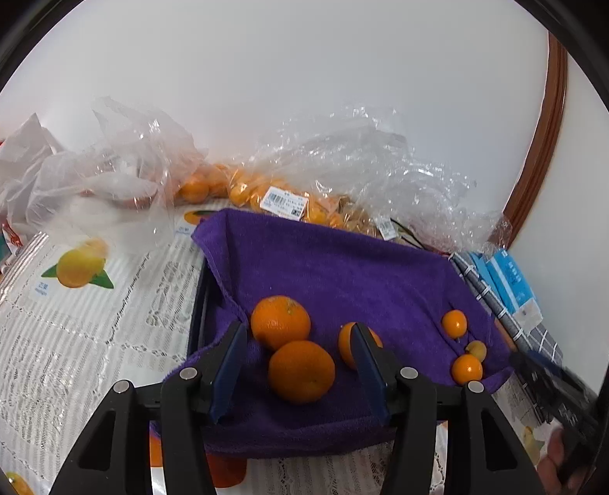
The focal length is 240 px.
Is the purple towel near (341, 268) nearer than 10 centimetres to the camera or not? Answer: No
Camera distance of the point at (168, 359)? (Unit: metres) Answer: About 0.128 metres
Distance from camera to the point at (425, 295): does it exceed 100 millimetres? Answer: Yes
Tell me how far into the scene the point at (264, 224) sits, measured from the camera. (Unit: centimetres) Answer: About 24.5 centimetres
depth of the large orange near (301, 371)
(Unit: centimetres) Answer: About 12.0 centimetres
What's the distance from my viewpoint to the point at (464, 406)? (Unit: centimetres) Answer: About 5.3 centimetres
